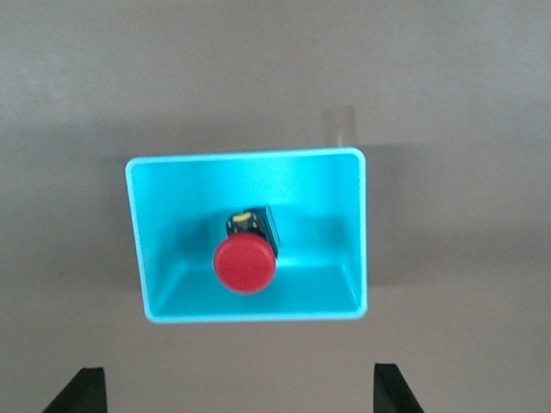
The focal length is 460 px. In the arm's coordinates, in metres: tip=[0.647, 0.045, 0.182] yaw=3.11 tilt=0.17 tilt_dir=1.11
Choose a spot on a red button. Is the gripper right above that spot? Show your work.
Red button: pixel (245, 266)
Spot straight below the gripper: (267, 262)
Error right in the picture ≈ -0.013 m
Error up in the picture ≈ -0.003 m
Picture right, in the arm's axes = (cos(yaw), sin(yaw)) = (cos(3.11), sin(3.11)) = (-1.000, 0.032)
Picture up, in the arm's axes = (-sin(yaw), cos(yaw)) = (-0.032, -1.000)
Move = error right × picture right + error up × picture up = -0.013 × (-1.000, 0.032) + (-0.003) × (-0.032, -1.000) = (0.013, 0.003) m
New position = tip + move = (0.647, 0.045) + (0.013, 0.003) = (0.660, 0.048) m
Length of the move = √(0.013² + 0.003²) = 0.013 m
Lined up (within 0.02 m)? 0.013 < 0.02, so yes
